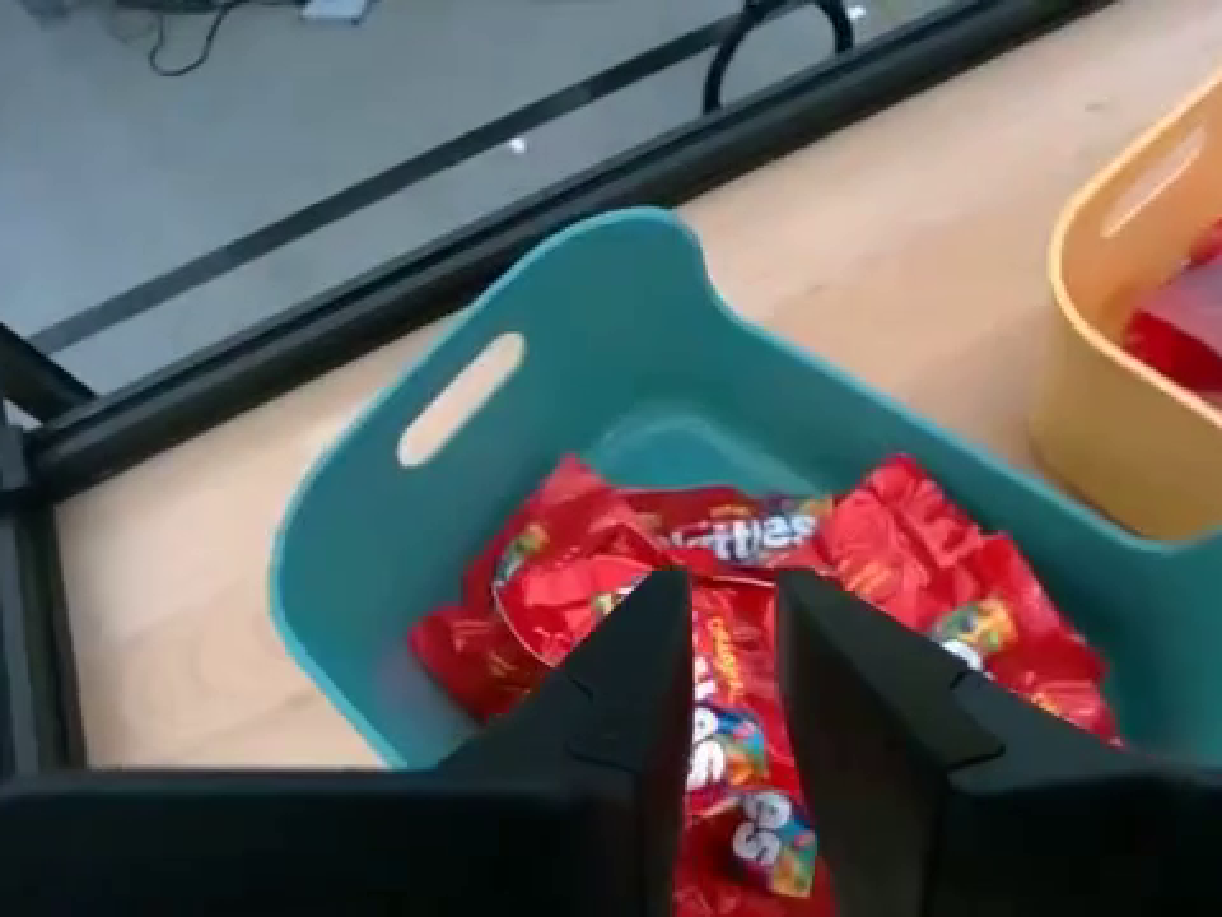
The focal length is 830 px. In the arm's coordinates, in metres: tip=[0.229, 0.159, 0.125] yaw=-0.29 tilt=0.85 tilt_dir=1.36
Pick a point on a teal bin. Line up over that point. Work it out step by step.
Teal bin: pixel (408, 485)
Going straight down, the gripper lands at: (743, 727)
Error right in the picture ~ -0.086 m
Error up in the picture ~ 0.066 m
Picture right, in the arm's axes = (cos(yaw), sin(yaw)) = (cos(-0.29), sin(-0.29)) = (0.958, -0.286)
Picture up, in the arm's axes = (-sin(yaw), cos(yaw)) = (0.286, 0.958)
Move = error right * picture right + error up * picture up = -0.086 * (0.958, -0.286) + 0.066 * (0.286, 0.958) = (-0.064, 0.088) m
Goal = tip + move = (0.229, 0.159) + (-0.064, 0.088) = (0.165, 0.247) m
Length of the move = sqrt((-0.064)**2 + 0.088**2) = 0.109 m
Lined up already (within 0.02 m)? 0.109 >= 0.02, so no
